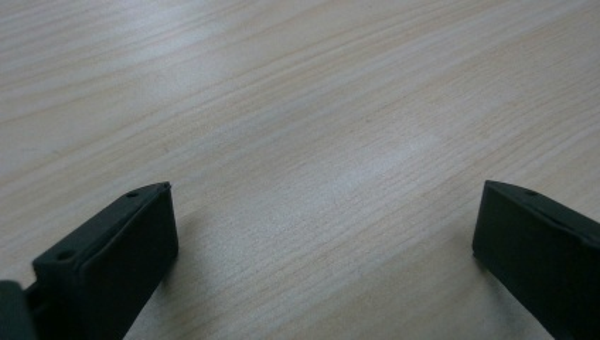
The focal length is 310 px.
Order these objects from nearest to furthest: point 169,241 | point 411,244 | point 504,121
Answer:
point 169,241 → point 411,244 → point 504,121

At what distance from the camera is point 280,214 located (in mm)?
106

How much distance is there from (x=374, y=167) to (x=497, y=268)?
0.163 ft

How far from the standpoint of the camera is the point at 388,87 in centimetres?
13.1

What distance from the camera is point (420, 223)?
10.5cm

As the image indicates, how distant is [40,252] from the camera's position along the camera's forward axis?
9.9cm

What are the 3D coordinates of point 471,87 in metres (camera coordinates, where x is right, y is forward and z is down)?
(0.074, 0.132, -0.036)

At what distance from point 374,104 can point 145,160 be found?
3.64 inches

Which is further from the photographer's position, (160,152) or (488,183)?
(160,152)

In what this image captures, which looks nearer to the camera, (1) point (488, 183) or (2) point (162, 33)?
(1) point (488, 183)

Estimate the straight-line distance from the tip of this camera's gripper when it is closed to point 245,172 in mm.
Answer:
30

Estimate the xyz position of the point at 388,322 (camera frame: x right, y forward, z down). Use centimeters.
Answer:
(2.6, 9.1, 4.5)

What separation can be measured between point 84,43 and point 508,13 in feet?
0.675

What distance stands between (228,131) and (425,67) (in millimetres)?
91

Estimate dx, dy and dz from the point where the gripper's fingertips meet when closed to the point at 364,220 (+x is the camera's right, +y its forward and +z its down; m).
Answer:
(0.012, -0.008, 0.010)

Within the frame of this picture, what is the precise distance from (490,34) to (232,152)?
13.4 cm

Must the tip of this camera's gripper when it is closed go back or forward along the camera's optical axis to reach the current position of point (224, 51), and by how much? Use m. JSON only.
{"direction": "forward", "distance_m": 0.025}

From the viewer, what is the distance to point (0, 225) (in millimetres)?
102

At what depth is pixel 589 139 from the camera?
120 mm

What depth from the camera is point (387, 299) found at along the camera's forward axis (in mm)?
94

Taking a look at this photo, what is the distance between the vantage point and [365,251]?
10.1 cm

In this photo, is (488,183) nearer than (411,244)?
Yes

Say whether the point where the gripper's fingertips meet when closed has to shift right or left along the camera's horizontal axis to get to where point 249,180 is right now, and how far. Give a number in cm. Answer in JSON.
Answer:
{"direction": "left", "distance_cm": 2.8}

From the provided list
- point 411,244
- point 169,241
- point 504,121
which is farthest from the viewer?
point 504,121

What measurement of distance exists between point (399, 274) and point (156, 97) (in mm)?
115

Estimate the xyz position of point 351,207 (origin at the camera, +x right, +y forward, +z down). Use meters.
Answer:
(0.018, 0.107, 0.013)

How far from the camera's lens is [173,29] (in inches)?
5.71
